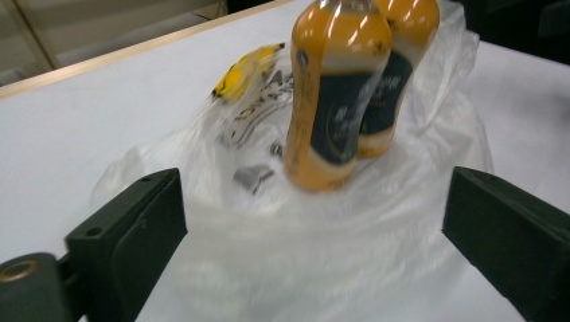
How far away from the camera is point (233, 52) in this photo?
0.41 metres

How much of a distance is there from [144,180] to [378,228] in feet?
0.60

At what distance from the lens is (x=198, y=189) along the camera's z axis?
0.789 ft

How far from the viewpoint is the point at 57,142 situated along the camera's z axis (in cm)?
27.3

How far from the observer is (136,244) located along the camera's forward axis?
0.07 metres

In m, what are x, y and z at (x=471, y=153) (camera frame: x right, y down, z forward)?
(0.183, -0.008, 0.286)

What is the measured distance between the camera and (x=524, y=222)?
0.219ft

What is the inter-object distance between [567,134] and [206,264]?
1.285ft

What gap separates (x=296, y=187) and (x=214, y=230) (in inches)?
2.87

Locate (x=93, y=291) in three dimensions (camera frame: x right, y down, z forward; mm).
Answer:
(-41, 28, 62)

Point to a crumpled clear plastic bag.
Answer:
(303,269)

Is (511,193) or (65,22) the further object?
(65,22)

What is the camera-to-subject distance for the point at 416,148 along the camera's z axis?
286 mm

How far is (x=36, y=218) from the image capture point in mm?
217

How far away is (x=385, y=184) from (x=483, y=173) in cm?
16.9

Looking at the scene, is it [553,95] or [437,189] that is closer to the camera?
[437,189]

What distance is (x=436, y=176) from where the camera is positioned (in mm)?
264

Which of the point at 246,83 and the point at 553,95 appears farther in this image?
the point at 553,95

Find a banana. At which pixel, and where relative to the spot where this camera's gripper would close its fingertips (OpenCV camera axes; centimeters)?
(248, 69), offset (-4.6, -9.9, 17.6)
